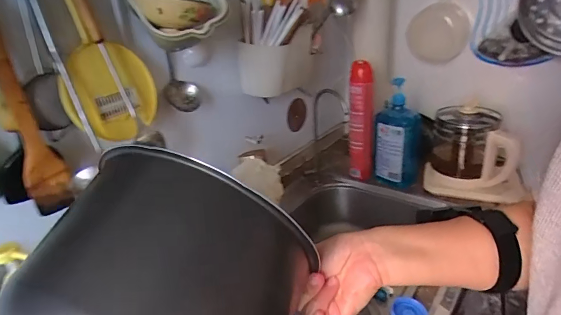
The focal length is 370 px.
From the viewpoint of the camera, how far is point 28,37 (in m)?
0.526

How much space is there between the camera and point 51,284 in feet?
0.831

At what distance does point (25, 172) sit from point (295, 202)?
64.9 cm

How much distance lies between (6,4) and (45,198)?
0.897 feet

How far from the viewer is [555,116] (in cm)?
109.8

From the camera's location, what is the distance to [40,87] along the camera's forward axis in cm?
52.8

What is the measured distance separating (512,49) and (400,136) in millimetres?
365

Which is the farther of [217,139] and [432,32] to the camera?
[432,32]

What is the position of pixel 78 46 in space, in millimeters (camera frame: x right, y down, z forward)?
(-321, -176, 583)

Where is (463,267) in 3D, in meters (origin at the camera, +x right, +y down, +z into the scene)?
(0.169, 0.102, 0.338)

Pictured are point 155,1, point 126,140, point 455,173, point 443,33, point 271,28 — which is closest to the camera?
point 155,1

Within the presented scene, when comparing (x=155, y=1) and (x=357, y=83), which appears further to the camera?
(x=357, y=83)

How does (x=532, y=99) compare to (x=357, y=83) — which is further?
(x=532, y=99)

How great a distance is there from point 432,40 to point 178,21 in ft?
2.665

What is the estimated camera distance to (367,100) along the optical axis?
3.174 feet

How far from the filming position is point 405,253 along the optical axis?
34.3 cm

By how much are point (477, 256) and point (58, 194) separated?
566mm

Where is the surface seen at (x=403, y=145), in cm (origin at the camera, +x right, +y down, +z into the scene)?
(32.2, -3.0, 96.2)

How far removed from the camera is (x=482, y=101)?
1.110m

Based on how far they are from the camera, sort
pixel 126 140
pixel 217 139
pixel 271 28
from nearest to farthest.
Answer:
pixel 126 140
pixel 271 28
pixel 217 139

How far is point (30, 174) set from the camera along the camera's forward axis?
0.527 meters

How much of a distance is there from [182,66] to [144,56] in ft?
0.257

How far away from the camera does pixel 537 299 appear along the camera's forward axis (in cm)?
26.8
